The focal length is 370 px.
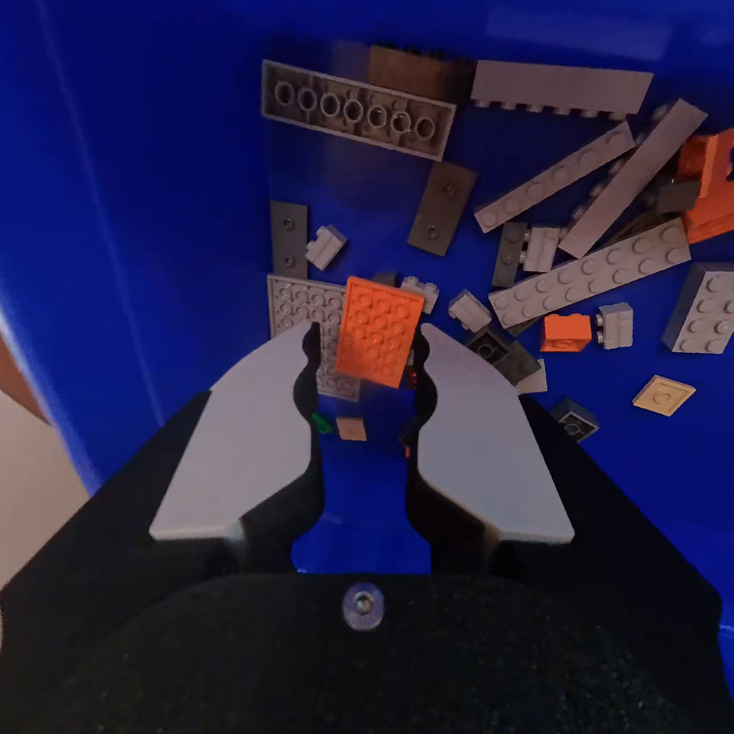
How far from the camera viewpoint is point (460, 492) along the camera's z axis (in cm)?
6.9

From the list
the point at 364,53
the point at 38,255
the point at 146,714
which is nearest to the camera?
the point at 146,714

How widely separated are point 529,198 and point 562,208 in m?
0.017

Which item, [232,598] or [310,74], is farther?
[310,74]

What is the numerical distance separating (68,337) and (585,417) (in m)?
0.187

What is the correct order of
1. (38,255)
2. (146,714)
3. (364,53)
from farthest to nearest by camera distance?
(364,53)
(38,255)
(146,714)

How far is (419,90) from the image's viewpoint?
11.2 cm

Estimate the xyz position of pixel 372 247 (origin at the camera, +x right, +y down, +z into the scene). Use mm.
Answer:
(3, -51, 152)

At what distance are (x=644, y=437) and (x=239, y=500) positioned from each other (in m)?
0.187

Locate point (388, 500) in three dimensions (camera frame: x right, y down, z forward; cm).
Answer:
(1.2, 7.2, 20.1)

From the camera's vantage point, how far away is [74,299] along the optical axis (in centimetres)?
8.8

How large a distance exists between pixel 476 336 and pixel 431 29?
0.101m

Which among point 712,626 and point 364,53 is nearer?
point 712,626

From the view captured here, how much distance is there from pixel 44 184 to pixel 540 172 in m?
0.133

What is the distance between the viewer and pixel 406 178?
13.3 cm

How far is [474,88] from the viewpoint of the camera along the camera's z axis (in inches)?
4.25

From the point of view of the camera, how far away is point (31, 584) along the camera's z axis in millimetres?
56

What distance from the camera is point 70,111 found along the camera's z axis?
0.244 ft

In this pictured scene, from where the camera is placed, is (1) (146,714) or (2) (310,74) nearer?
(1) (146,714)

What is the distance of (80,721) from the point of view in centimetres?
4.1

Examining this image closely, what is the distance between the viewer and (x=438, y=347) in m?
0.111

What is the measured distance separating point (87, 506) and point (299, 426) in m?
0.039

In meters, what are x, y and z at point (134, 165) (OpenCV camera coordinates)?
(-0.058, -0.051, 0.091)
